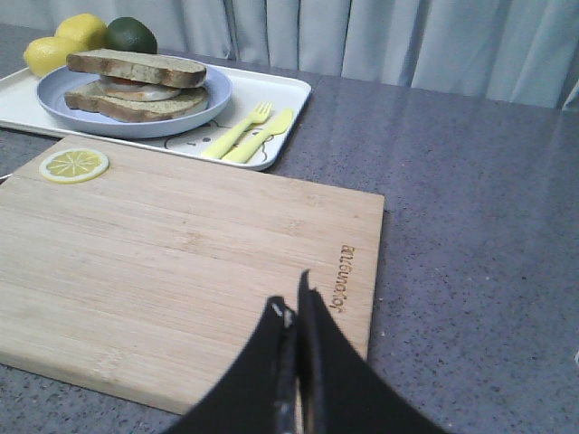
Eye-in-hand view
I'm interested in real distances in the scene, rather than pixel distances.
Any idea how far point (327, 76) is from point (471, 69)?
Estimated: 219 mm.
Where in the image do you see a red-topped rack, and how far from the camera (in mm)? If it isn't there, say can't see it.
can't see it
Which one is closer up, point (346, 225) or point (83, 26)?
Point (346, 225) is in front.
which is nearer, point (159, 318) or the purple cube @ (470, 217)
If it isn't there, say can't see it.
can't see it
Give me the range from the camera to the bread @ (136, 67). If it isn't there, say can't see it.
Looks like 500 mm.
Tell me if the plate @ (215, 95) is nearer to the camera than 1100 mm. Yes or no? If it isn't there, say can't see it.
Yes.
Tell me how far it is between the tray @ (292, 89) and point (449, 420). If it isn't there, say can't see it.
It comes to 496 mm.
